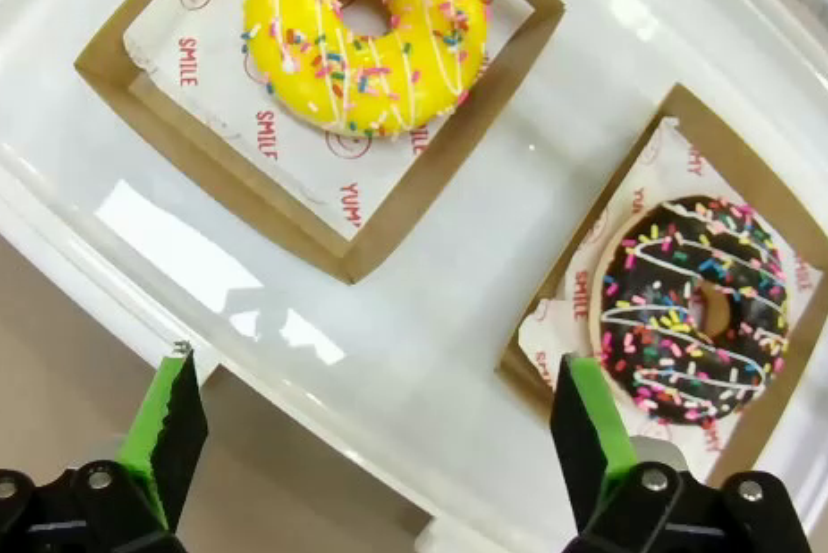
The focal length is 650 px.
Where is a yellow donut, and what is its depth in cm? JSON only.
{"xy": [349, 83], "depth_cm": 22.6}
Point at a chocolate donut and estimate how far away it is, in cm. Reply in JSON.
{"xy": [694, 242], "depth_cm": 22.7}
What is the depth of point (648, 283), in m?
0.23
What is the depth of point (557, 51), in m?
0.27
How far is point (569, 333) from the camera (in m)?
0.24
